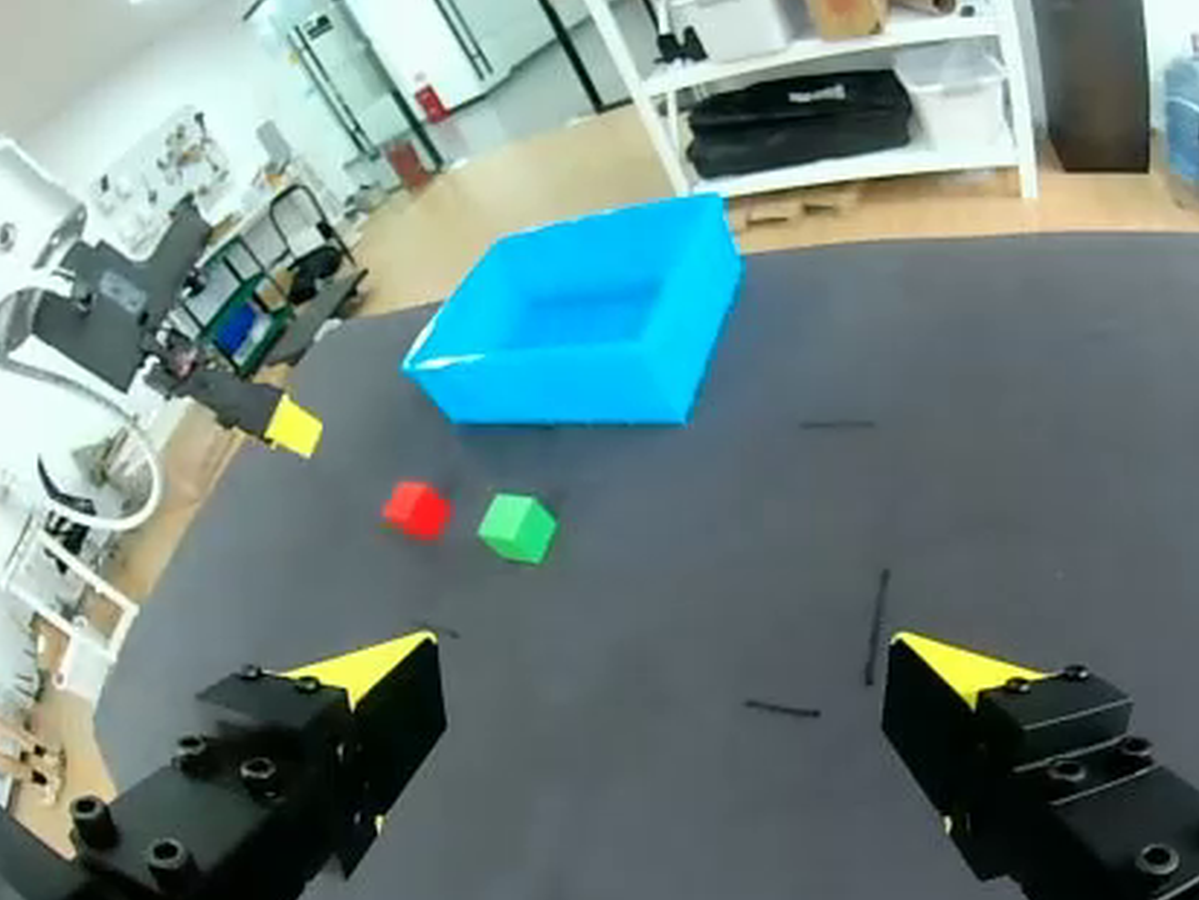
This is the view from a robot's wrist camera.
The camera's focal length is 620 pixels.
Verify: width of the cubes > 2 centimetres?
yep
